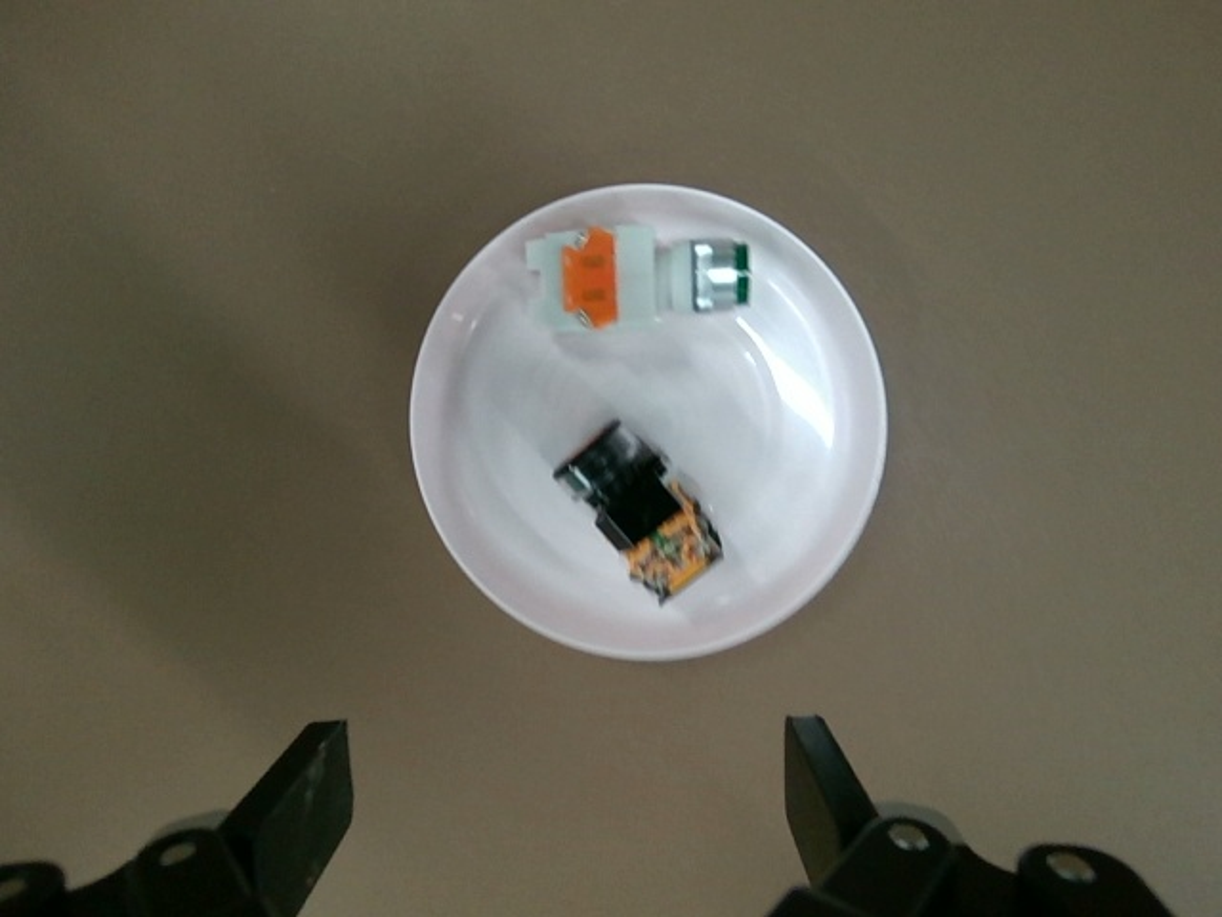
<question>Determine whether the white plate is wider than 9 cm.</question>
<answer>Yes</answer>
